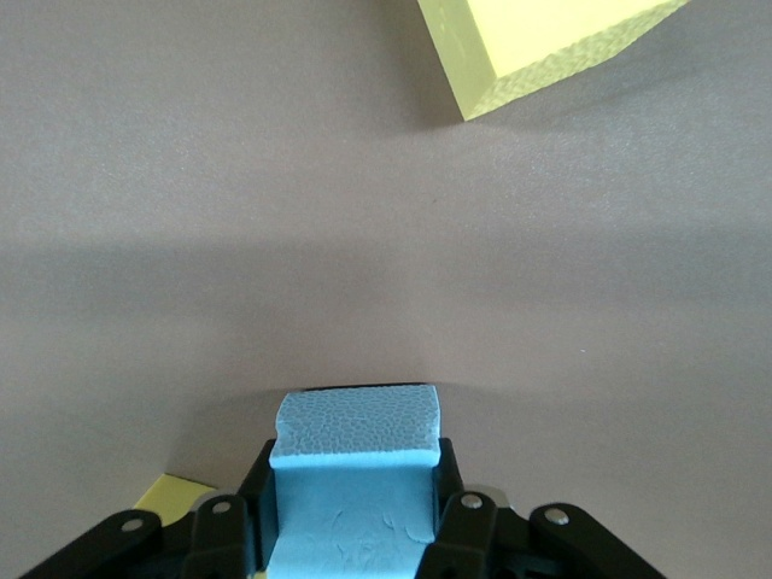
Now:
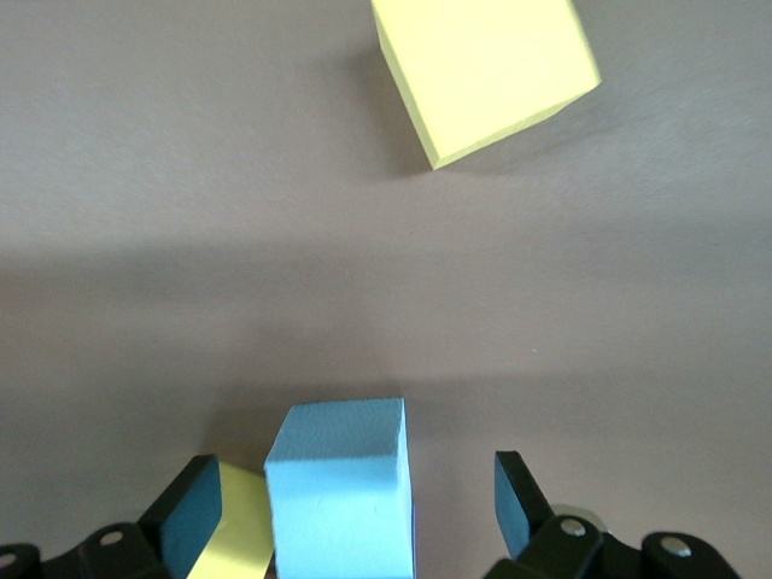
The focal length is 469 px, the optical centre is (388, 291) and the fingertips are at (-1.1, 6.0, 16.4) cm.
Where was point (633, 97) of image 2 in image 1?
[717, 34]
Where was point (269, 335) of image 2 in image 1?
[253, 329]
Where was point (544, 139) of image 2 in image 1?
[603, 86]
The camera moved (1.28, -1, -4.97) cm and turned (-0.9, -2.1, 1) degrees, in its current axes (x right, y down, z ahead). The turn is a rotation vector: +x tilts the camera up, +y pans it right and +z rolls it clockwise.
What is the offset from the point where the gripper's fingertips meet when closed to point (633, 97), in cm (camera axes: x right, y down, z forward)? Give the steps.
Match in image 1: (717, 34)
Lens distortion: small
With the camera's turn undone = (717, 34) rotated by (0.9, 2.1, -1) degrees = (742, 11)
Shift in x = 742 − 633 = 109 px
Pixels from centre = 742 − 388 = 354 px
Depth = (focal length × move right − pixels from centre × move ahead) ÷ shift = (469 × 1.28 − 354 × (-4.97)) ÷ 109 = (600.32 − (-1759.38)) ÷ 109 = 2359.7 ÷ 109 = 21.6 cm
Right of the camera ≈ 11.4 cm
Down from the camera ≈ -9.1 cm
Offset = (right, down, depth) − fingertips = (11.4, -9.1, 21.6) − (-1.1, 6.0, 16.4) = (12.5, -15.1, 5.2) cm
Between the fingers? no
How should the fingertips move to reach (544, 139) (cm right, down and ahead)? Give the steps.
Match in image 1: (603, 86)
Lens distortion: small
With the camera's turn undone = (603, 86) rotated by (0.9, 2.1, -1) degrees = (622, 69)
Shift in x = 622 − 544 = 78 px
Pixels from centre = 622 − 388 = 234 px
Depth = (focal length × move right − pixels from centre × move ahead) ÷ shift = (469 × 1.28 − 234 × (-4.97)) ÷ 78 = (600.32 − (-1162.98)) ÷ 78 = 1763.3 ÷ 78 = 22.6 cm
Right of the camera = (x − centre x) × depth ÷ focal length = (544 − 388) × 22.6 ÷ 469 = 7.5 cm
Down from the camera = (y − centre y) × depth ÷ focal length = (139 − 291) × 22.6 ÷ 469 = -7.3 cm
Offset = (right, down, depth) − fingertips = (7.5, -7.3, 22.6) − (-1.1, 6.0, 16.4) = (8.6, -13.3, 6.2) cm
Between the fingers? no
